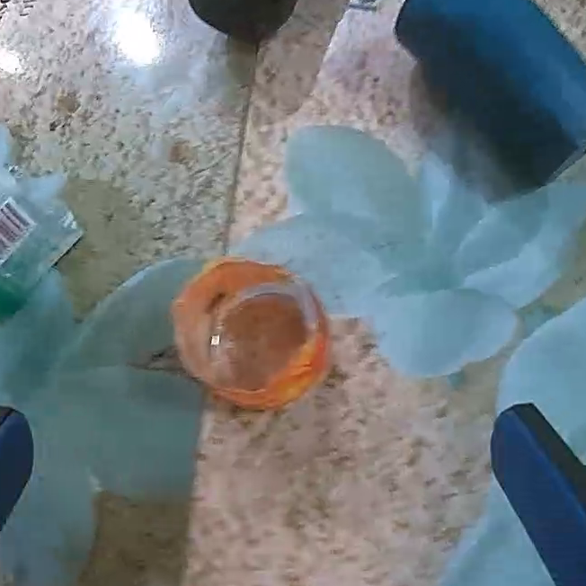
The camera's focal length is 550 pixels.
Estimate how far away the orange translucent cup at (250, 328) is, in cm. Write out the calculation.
Real size ≈ 7.2 cm
Edges: (250, 261), (250, 410)
Apparent size = 410 - 261 = 149 px
Distance from the camera = focal length * real size / apparent size = 550 * 7.2 / 149 = 26.6 cm
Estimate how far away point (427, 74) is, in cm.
30.4
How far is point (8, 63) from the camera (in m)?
0.388
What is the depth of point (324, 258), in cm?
28.2
